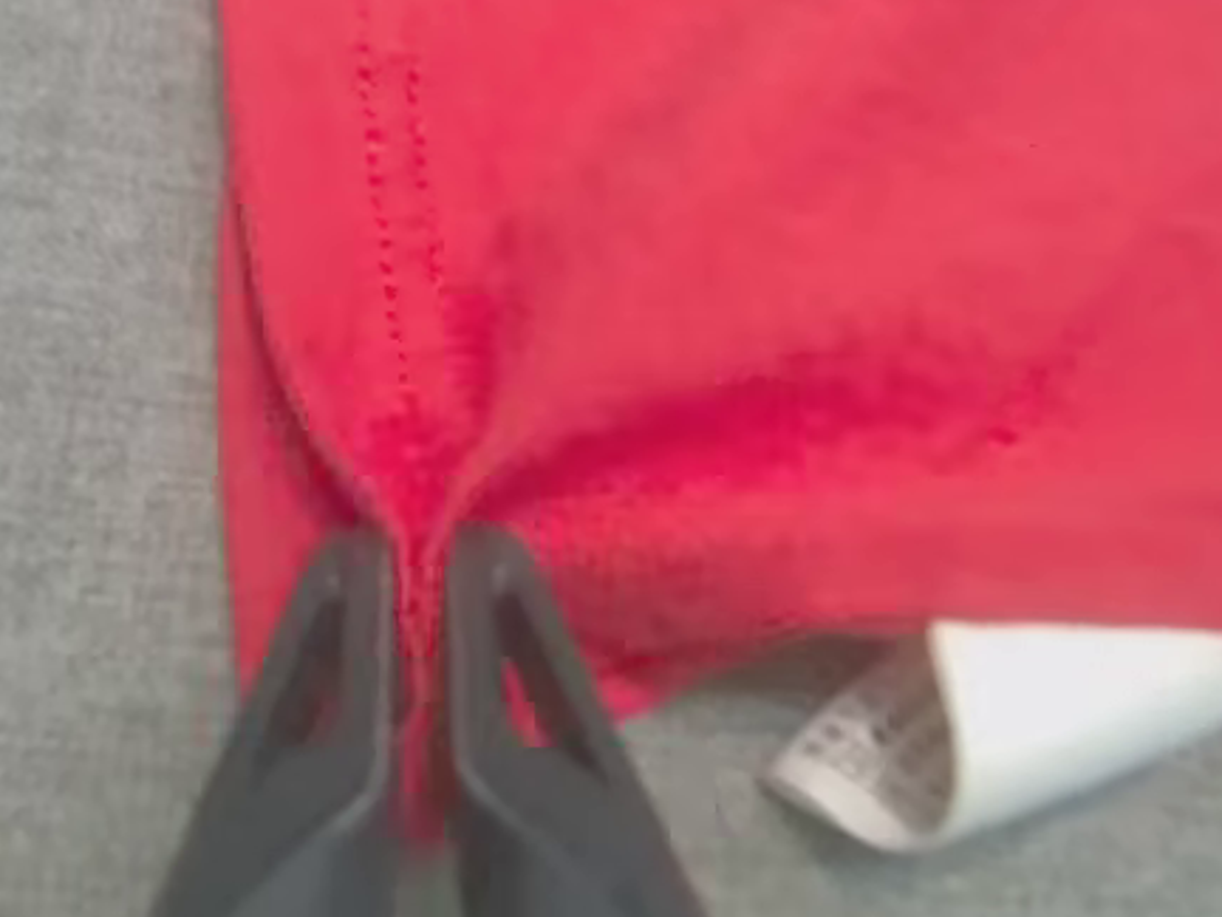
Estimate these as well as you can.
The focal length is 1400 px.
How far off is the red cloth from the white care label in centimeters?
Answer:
About 4.7 cm, straight-line.
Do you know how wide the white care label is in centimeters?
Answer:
The white care label: about 1.5 cm.
